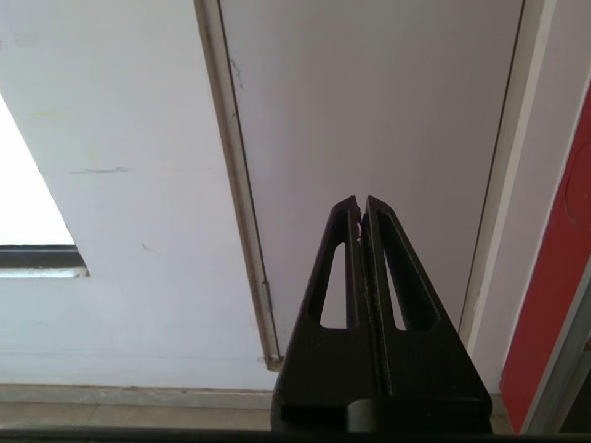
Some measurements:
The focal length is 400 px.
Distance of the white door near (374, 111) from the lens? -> 76.6 centimeters
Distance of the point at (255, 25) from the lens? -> 71.5 centimeters
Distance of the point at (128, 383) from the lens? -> 132.9 centimeters
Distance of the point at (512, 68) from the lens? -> 69.1 centimeters
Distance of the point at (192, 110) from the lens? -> 78.7 centimeters
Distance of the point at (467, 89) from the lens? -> 72.0 centimeters
